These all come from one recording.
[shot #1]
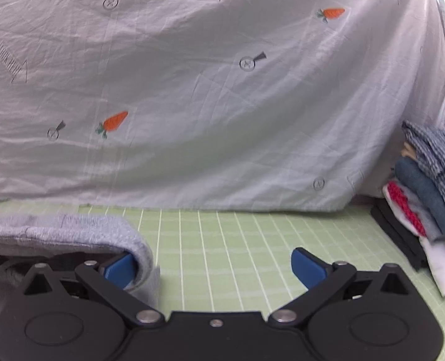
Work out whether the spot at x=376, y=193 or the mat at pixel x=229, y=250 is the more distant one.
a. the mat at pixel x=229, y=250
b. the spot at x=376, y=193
b
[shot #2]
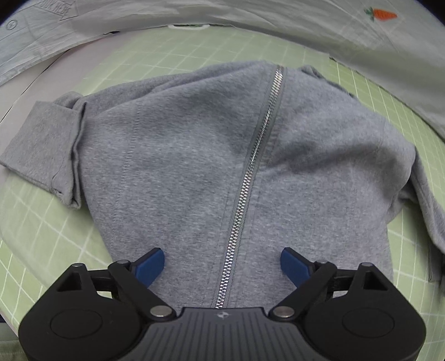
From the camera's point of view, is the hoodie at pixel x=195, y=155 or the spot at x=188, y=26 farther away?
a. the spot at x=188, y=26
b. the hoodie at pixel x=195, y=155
a
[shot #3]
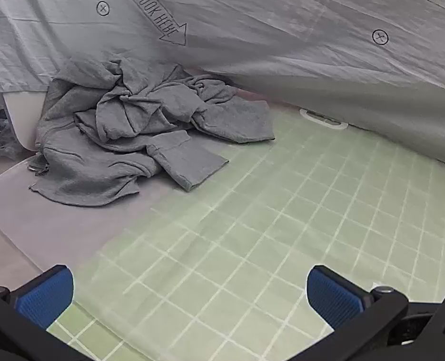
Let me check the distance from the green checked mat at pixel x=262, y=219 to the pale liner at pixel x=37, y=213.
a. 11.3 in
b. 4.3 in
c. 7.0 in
a
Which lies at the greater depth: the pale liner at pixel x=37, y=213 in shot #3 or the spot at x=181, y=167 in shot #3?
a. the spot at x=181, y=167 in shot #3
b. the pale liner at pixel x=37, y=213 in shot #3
a
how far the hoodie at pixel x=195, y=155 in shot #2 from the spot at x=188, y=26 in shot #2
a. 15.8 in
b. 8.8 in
a
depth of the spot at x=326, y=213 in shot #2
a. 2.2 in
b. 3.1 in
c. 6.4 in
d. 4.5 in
c
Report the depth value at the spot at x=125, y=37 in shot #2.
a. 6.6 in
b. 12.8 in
b
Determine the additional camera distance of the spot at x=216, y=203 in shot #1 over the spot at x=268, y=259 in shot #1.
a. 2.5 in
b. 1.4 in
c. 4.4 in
c
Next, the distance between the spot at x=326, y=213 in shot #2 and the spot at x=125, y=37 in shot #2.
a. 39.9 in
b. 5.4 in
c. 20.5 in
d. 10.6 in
c
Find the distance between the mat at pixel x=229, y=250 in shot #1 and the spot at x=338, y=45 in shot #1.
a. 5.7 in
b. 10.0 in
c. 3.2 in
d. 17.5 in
d
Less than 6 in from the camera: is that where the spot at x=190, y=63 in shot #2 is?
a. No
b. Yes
a
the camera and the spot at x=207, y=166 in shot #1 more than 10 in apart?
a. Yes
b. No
a
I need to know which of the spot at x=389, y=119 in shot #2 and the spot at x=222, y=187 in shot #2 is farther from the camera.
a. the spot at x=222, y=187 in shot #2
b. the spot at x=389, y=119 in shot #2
b
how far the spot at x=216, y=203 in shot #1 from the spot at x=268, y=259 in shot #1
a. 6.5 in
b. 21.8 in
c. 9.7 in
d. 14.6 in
a
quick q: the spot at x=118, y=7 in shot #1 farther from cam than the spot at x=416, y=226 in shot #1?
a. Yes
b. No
b
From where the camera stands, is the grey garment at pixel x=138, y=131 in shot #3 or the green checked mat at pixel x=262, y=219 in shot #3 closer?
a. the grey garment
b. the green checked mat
b
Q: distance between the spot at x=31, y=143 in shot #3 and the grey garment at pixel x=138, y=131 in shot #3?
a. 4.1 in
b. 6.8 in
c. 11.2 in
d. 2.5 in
b
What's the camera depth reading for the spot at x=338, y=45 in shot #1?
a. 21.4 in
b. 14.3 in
b
